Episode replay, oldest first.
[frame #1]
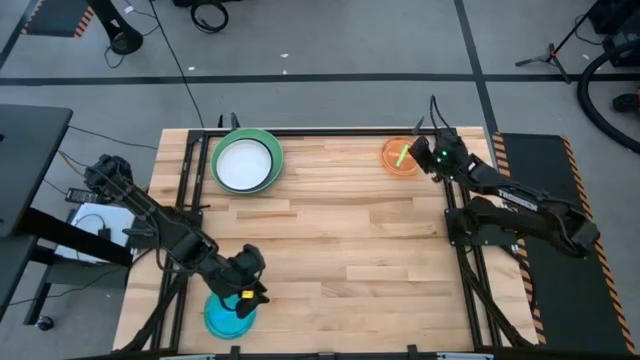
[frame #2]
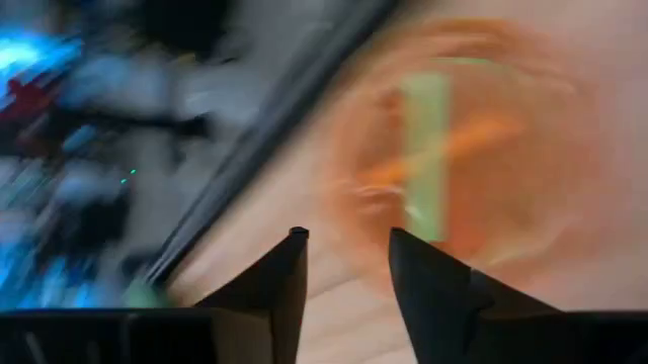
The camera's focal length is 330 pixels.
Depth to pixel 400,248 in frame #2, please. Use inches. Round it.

4 inches

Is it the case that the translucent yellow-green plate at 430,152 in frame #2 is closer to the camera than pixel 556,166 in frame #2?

no

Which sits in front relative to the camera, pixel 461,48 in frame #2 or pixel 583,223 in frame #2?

pixel 583,223 in frame #2

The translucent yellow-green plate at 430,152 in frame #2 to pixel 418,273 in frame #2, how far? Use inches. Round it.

5 inches

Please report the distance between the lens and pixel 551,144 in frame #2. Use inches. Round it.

6 inches

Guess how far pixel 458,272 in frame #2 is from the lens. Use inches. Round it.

3 inches

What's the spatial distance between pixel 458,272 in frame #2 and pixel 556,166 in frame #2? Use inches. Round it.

4 inches

